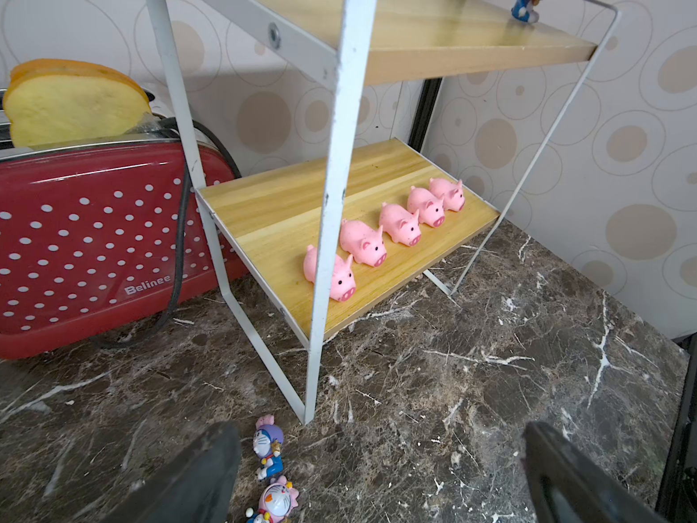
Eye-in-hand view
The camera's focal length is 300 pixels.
Looking from the camera, on which side of the blue figurine at pixel (529, 17) would you find the purple-hatted figurine at pixel (268, 438), left or right?
A. left
B. right
A

Suppose the arm on whichever side of the frame is closer handles the blue figurine at pixel (529, 17). Is that the left-side arm?
A. yes
B. no
B

Cropping slivers off the image's lower edge, which object is lost sooner, the pink pig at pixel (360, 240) or the purple-hatted figurine at pixel (268, 438)?
A. the purple-hatted figurine
B. the pink pig
A

